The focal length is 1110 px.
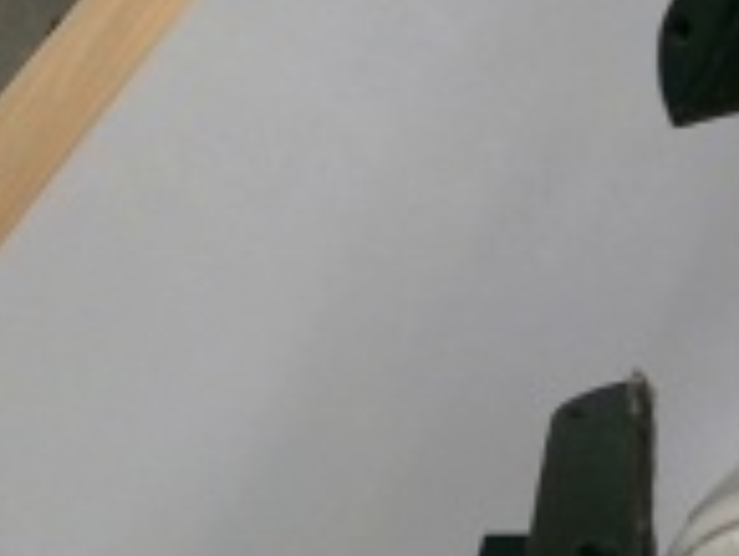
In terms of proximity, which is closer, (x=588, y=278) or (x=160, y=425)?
(x=588, y=278)

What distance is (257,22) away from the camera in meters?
0.483

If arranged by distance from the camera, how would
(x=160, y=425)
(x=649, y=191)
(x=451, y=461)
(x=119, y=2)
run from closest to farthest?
(x=451, y=461) → (x=649, y=191) → (x=160, y=425) → (x=119, y=2)

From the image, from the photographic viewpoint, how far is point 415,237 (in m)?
0.387

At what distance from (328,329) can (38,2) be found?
4.747ft

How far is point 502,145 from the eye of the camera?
1.296 feet

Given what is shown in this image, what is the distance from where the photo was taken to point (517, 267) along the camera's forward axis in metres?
0.362

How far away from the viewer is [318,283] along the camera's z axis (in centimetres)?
39.2

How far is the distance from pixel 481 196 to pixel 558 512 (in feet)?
1.002

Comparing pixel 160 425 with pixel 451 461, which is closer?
pixel 451 461

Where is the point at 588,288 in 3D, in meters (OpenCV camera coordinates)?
(0.069, 0.003, 0.347)

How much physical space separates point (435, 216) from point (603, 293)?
0.071 metres

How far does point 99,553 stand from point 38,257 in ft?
0.434

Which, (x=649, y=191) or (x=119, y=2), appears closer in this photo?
(x=649, y=191)

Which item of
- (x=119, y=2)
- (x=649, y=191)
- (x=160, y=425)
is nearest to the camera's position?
(x=649, y=191)

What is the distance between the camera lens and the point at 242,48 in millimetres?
477

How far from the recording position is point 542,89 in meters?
0.402

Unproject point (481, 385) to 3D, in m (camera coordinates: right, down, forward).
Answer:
(0.035, 0.033, 0.343)

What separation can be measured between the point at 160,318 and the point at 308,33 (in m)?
0.133

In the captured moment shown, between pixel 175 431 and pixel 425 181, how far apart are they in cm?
11.9

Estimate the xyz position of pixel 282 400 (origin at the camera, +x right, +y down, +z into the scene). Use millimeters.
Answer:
(-26, 40, 371)

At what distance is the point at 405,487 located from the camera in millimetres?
334

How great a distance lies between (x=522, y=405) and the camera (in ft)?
1.093
